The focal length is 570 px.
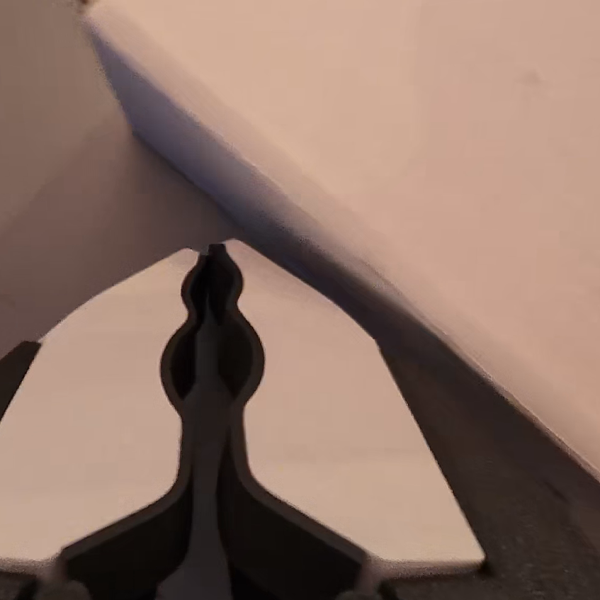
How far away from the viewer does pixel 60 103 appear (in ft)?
0.52

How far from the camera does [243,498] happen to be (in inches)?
2.79

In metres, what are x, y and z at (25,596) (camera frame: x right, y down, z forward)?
(-0.029, 0.031, 0.057)

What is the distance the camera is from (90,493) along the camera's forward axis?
68mm

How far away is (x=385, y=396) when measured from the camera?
0.292 feet

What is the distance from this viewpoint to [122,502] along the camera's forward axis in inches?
2.65

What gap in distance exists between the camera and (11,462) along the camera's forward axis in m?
0.07

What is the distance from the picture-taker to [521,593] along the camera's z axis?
0.215 feet

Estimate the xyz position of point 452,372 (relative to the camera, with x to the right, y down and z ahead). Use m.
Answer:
(0.028, 0.014, 0.116)

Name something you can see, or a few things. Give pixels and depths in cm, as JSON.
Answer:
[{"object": "closed white mailer box", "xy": [516, 81], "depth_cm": 10.2}]

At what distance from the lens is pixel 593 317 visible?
3.91 inches
